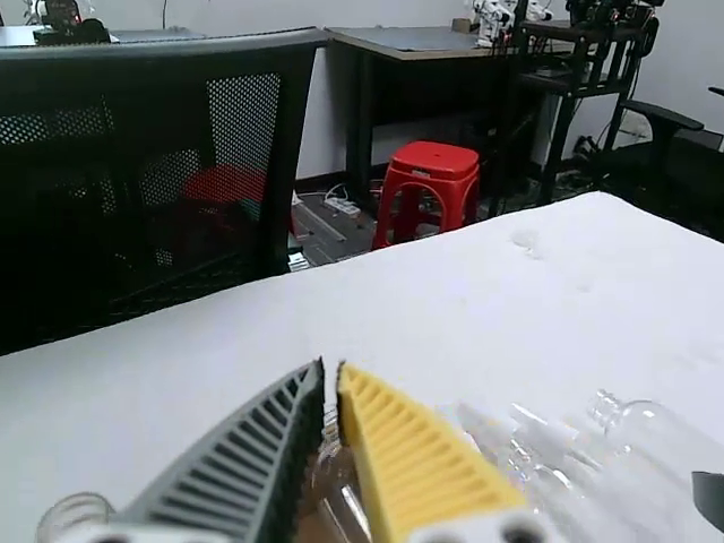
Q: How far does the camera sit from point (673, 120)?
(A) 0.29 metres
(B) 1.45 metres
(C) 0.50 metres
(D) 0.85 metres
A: (B) 1.45 metres
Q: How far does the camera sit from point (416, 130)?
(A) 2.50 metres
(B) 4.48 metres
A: (A) 2.50 metres
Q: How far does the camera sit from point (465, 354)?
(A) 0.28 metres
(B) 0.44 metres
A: (B) 0.44 metres
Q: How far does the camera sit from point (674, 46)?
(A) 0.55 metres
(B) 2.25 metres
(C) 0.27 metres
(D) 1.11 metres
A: (B) 2.25 metres
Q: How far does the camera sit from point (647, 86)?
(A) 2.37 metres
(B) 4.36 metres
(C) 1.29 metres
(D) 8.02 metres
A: (A) 2.37 metres
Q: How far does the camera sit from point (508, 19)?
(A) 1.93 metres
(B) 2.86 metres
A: (A) 1.93 metres
